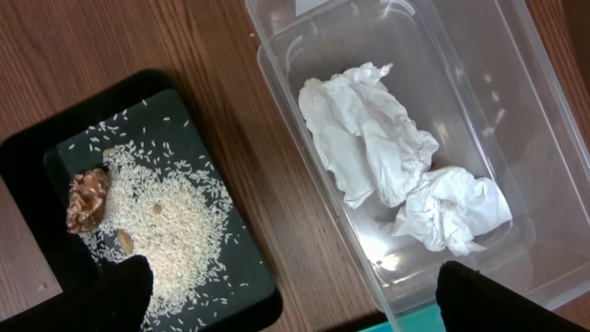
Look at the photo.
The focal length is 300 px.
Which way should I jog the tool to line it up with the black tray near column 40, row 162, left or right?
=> left
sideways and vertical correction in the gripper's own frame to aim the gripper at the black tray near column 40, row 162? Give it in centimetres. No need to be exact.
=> left by 27 cm, then down by 6 cm
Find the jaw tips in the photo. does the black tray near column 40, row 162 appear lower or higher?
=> higher
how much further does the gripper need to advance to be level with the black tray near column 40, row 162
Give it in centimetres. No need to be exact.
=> 21 cm
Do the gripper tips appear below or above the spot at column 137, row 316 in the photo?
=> above
